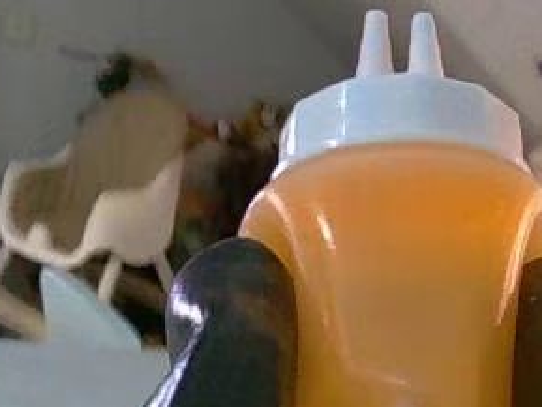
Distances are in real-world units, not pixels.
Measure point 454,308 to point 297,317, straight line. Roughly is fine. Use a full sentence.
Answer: Measured point to point, point 454,308 and point 297,317 are 19 millimeters apart.
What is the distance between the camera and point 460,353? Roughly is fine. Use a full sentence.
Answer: Along the camera's viewing axis, point 460,353 is 84 millimeters out.
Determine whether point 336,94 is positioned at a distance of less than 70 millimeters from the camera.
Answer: nope
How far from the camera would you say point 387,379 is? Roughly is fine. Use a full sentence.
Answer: Seen from the camera, point 387,379 lies at a depth of 84 millimeters.
